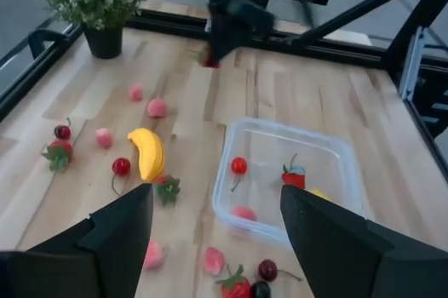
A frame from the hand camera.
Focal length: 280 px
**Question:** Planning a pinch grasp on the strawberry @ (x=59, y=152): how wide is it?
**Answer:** 4.0 cm

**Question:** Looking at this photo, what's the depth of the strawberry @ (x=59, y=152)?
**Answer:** 38.2 cm

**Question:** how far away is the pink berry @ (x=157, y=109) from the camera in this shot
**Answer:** 46.4 cm

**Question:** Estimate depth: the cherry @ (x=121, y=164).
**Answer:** 38.2 cm

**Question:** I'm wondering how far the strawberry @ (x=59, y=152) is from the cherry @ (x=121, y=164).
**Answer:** 8.8 cm

